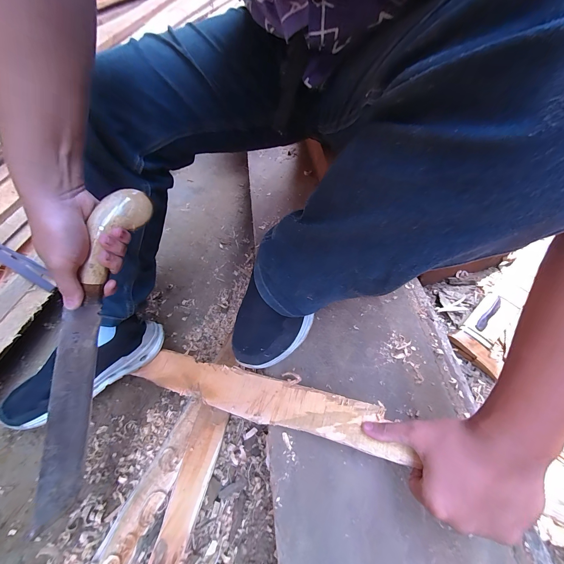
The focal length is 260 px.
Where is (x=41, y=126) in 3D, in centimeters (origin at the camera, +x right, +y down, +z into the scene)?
(-21.5, -13.9, 23.3)

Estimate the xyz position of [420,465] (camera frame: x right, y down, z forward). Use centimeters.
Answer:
(13.9, 18.5, 26.2)

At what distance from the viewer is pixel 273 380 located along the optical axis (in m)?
0.38

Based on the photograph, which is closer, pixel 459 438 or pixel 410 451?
pixel 459 438

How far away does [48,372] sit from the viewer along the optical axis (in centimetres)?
43.6

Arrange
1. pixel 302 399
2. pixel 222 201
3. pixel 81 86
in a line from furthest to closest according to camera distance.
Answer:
pixel 222 201, pixel 302 399, pixel 81 86

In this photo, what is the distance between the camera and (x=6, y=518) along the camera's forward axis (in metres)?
0.40

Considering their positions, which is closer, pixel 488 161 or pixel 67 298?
pixel 488 161

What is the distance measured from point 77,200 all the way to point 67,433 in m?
0.28

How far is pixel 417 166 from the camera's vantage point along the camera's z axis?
0.473 ft

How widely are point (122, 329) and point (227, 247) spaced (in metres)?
0.38

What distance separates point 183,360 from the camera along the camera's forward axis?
46.7cm

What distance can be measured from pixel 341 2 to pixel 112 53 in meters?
0.28

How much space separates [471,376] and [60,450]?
2.030 ft

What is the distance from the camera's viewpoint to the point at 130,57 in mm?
326

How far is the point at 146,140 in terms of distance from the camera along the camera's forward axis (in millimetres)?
357

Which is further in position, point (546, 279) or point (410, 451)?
point (410, 451)

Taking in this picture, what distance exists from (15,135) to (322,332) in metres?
0.42

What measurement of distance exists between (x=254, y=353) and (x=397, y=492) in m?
0.24

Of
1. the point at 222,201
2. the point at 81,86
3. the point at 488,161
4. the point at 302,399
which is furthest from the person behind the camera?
the point at 222,201

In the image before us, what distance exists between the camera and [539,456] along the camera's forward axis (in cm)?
20.4

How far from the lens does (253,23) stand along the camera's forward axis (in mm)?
359

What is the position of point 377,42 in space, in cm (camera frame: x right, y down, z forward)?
(9.0, -22.4, 24.4)
